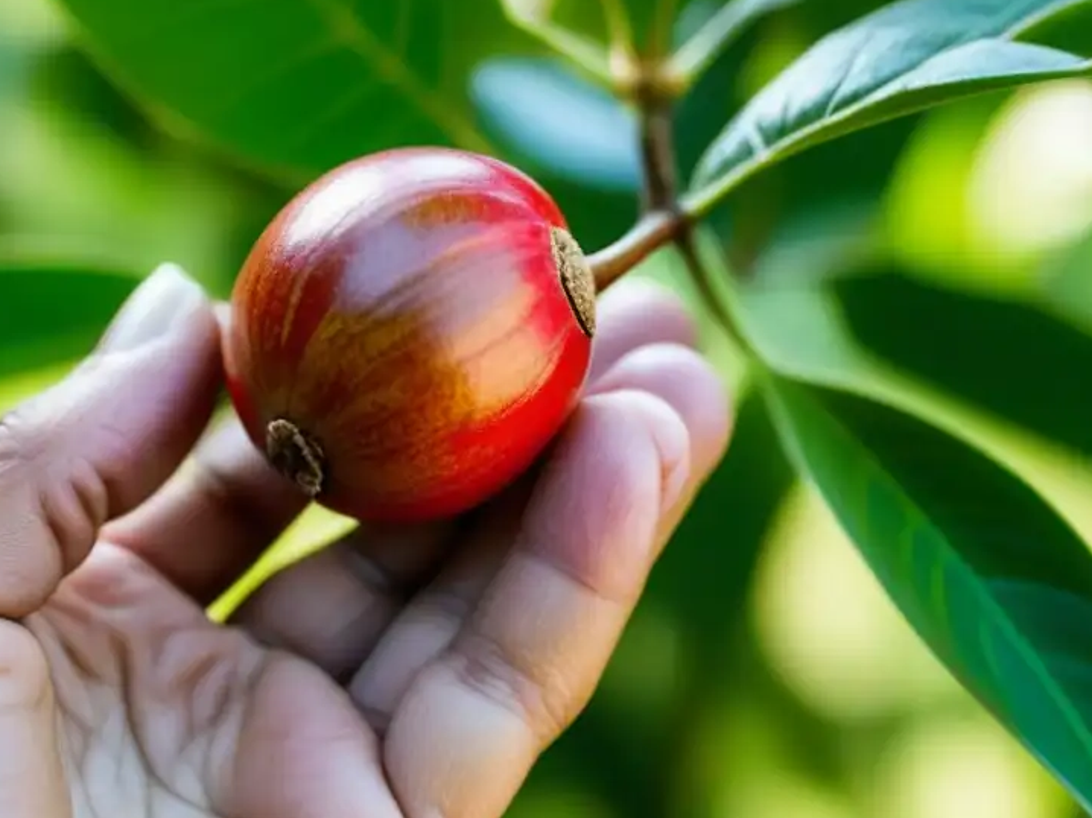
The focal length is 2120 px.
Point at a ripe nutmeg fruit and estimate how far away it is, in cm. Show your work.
Pixel: (411, 335)
Edges: (295, 481), (533, 181)
Apparent span = √((533 - 295)² + (481 - 181)²) = 383 px
Real span ≈ 5.1 cm
Depth = focal length · real span / apparent span = 2120 · 5.1 / 383 = 28.2 cm
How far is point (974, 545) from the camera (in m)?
0.313
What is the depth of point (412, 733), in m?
0.326
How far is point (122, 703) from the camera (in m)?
0.343
